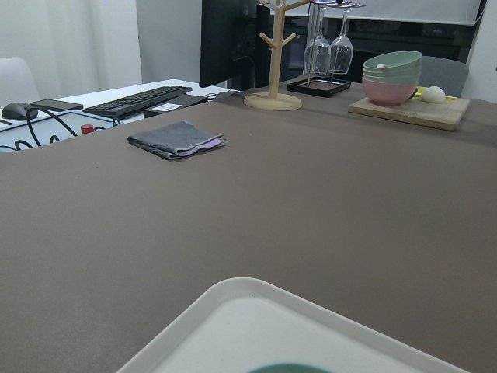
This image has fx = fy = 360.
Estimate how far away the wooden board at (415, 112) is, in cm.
82.1
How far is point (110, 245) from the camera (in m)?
0.351
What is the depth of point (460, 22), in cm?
212.6
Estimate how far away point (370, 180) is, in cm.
51.9
